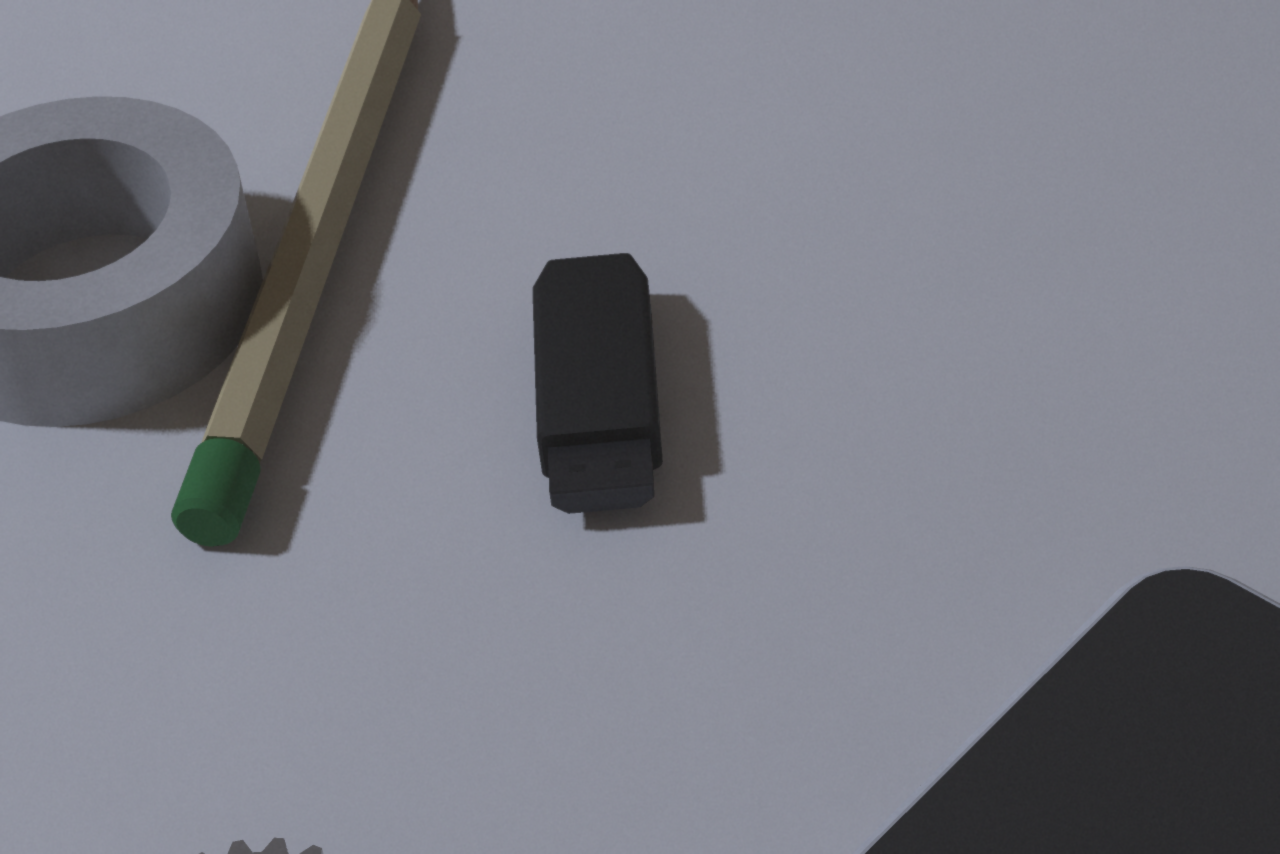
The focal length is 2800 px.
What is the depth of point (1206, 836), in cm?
32.5
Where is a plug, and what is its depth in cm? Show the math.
Position in the image: (596, 383)
Edge pixels: (535, 387), (656, 378)
Size in pixels = sqrt((656 - 535)^2 + (387 - 378)^2) = 121 px
Physical size ≈ 1.7 cm
Depth = focal length * physical size / size in pixels = 2800 * 1.7 / 121 = 39.3 cm
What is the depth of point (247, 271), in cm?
41.1
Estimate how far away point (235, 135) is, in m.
0.447
